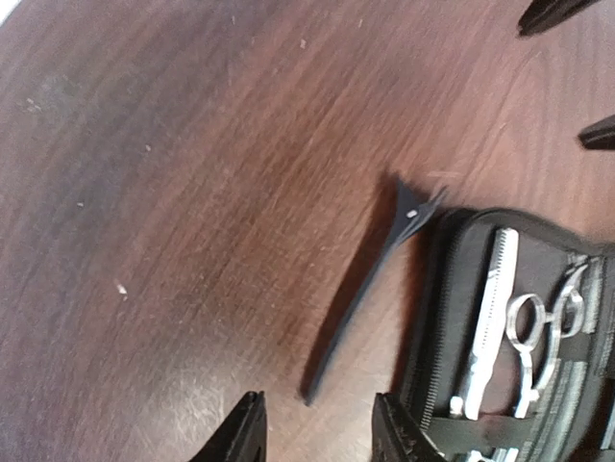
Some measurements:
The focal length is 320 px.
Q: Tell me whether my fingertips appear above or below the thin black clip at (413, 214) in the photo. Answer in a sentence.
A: The fingertips appear below the thin black clip at (413, 214) in the photo.
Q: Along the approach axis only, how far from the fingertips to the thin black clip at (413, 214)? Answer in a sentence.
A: Moving straight along its axis, the tool tip reaches the level of the thin black clip at (413, 214) after 6.3 cm.
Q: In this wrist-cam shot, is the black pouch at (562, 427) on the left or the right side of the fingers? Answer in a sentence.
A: Aligning the TCP with the black pouch at (562, 427) requires a shift to the right.
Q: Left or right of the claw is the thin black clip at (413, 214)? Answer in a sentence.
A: Aligning the TCP with the thin black clip at (413, 214) requires a shift to the right.
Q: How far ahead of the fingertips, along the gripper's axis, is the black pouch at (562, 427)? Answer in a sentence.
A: Along the tool axis, the black pouch at (562, 427) sits beyond the tool tip by 1.2 cm.
